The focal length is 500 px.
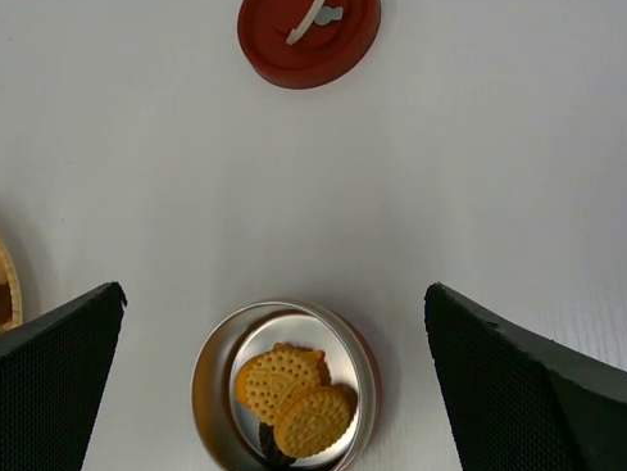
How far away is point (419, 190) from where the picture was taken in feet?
1.150

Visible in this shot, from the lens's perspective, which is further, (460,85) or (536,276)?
(460,85)

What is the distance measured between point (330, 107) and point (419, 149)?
78mm

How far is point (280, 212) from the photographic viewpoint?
0.381 metres

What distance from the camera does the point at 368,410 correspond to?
0.310 meters

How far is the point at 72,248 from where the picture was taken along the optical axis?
1.438ft

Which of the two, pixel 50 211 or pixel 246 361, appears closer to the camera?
pixel 246 361

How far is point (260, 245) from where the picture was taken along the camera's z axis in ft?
1.249

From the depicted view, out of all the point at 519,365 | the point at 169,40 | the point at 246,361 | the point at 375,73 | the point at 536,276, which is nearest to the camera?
the point at 519,365

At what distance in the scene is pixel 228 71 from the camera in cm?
42.2

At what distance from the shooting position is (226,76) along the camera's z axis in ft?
1.384

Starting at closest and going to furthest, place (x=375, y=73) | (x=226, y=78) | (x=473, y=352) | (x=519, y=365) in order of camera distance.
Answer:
(x=519, y=365) → (x=473, y=352) → (x=375, y=73) → (x=226, y=78)

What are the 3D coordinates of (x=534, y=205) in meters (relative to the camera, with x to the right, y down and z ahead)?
(0.139, -0.019, 0.325)

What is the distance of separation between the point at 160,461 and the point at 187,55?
0.337 m

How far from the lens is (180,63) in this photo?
0.441m

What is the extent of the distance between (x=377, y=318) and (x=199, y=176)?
7.30 inches

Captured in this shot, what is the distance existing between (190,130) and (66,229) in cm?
15.0

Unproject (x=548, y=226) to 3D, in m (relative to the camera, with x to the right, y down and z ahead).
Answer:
(0.146, -0.006, 0.321)

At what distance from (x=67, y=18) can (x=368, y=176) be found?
1.235ft

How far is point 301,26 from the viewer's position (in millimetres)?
364

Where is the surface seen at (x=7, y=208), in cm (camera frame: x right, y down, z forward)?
(-30.3, -2.6, 47.5)

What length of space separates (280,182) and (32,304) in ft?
0.844

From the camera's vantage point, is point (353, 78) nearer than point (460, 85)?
No
